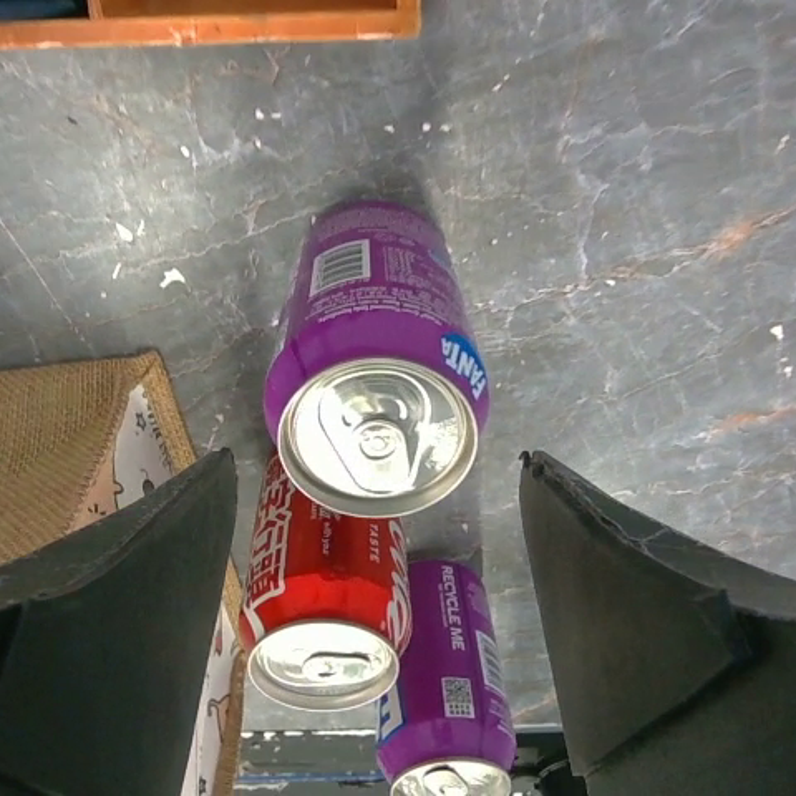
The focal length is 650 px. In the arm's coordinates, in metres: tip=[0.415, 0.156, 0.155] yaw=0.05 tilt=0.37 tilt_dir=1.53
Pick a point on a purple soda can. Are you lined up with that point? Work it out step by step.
Purple soda can: at (375, 397)
Where the gripper would land: (373, 416)
Offset right in the image ≈ 0.000 m
Offset up in the image ≈ 0.006 m
Image right, in the arm's axes = (cos(yaw), sin(yaw)) = (cos(0.05), sin(0.05)) = (0.999, 0.050)
Image up, in the arm's axes = (-sin(yaw), cos(yaw)) = (-0.050, 0.999)
Move = offset right × image right + offset up × image up = 0.000 × (0.999, 0.050) + 0.006 × (-0.050, 0.999) = (0.000, 0.006) m
New position = tip + move = (0.415, 0.156) + (0.000, 0.006) = (0.415, 0.162) m
Distance to move = √(0.000² + 0.006²) = 0.006 m
Lined up (within 0.02 m)? 0.006 < 0.02, so yes
